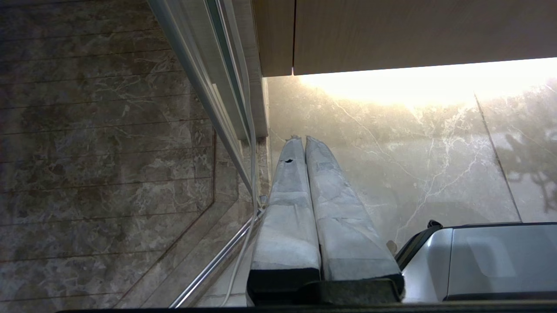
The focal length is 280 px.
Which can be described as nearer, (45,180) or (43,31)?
(45,180)

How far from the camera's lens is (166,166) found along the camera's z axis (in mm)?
212

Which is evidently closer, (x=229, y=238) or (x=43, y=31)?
(x=229, y=238)

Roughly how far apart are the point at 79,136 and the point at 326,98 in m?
0.193

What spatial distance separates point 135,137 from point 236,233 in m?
0.108

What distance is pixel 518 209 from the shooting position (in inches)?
7.50

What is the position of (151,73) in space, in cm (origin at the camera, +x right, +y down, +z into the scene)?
(-10.4, -7.4, 23.6)

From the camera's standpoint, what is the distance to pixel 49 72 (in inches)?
9.24

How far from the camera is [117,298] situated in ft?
0.606

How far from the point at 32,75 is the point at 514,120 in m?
0.380

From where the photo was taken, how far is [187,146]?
0.217m

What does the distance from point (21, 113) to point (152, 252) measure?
0.156 metres

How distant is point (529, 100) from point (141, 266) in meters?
0.307

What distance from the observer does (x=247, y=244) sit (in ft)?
0.632

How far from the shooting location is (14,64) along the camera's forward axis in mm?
237

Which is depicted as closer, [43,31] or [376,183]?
[376,183]

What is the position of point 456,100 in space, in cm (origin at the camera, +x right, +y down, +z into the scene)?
(13.8, -4.7, 21.8)

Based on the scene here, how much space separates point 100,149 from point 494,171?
288 mm

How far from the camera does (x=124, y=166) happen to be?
0.696 ft

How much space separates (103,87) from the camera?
0.760 feet

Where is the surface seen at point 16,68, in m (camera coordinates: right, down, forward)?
(-0.215, -0.077, 0.235)
